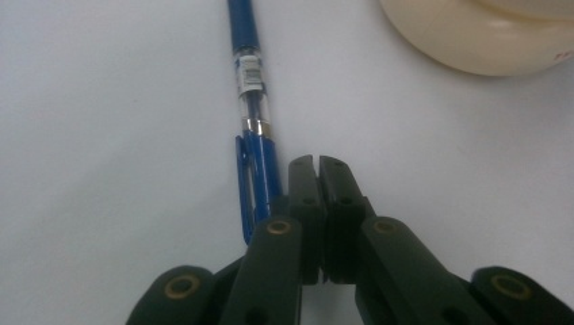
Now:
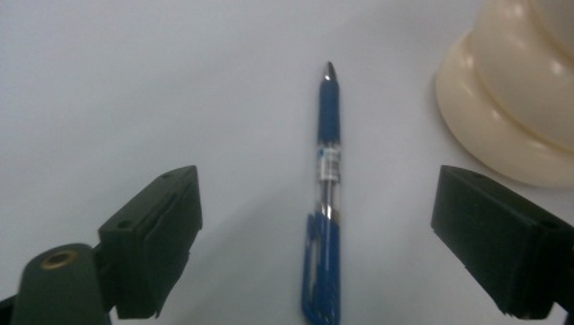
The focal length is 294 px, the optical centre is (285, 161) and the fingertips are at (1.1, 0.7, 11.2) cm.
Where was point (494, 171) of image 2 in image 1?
[447, 66]
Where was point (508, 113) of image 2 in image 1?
out of view
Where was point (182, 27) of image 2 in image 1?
out of view
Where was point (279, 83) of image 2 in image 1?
out of view
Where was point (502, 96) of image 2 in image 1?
out of view
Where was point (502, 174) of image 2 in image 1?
[456, 68]
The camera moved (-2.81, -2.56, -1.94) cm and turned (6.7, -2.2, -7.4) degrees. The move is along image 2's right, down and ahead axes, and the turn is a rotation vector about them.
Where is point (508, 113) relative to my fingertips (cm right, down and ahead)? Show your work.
In image 1: out of view, so can't triangulate
Depth by eye ≈ 13.1 cm
Right of the camera = (x - centre x) * depth / focal length = (508 - 285) * 13.1 / 294 = 9.9 cm
Down from the camera = (y - centre y) * depth / focal length = (113 - 161) * 13.1 / 294 = -2.1 cm
From the fingertips = (right, down, depth) - fingertips = (9.9, -2.1, 13.1) - (1.1, 0.7, 11.2) = (8.8, -2.8, 1.9) cm
If I closed now, would that point be between the fingertips? no
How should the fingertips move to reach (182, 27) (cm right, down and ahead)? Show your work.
In image 1: out of view, so can't triangulate
Depth by eye ≈ 18.2 cm
Right of the camera ≈ -6.5 cm
Down from the camera ≈ -8.4 cm
From the fingertips = (right, down, depth) - fingertips = (-6.5, -8.4, 18.2) - (1.1, 0.7, 11.2) = (-7.6, -9.1, 7.0) cm
If I closed now, would that point be between the fingertips? no
